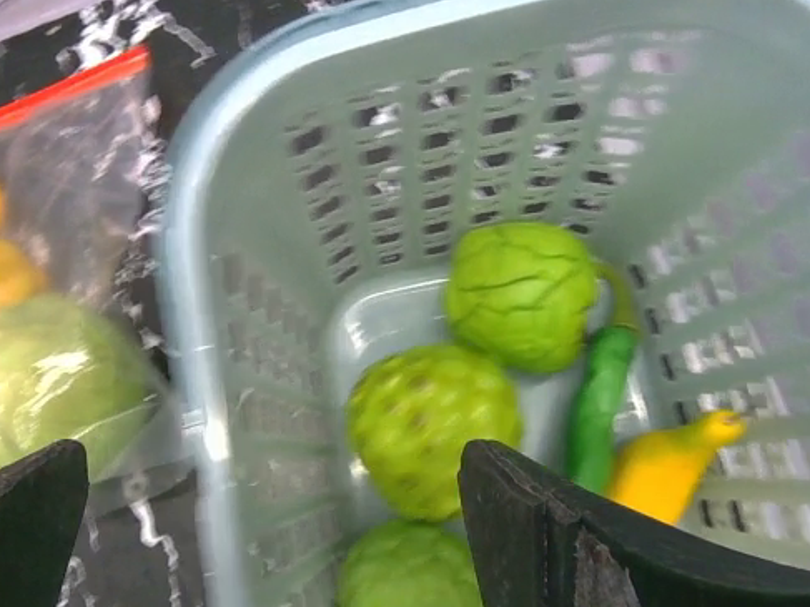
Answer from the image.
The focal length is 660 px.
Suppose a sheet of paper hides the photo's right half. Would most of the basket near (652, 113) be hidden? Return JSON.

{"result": "yes"}

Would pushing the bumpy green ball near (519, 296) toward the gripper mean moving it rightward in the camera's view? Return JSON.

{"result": "no"}

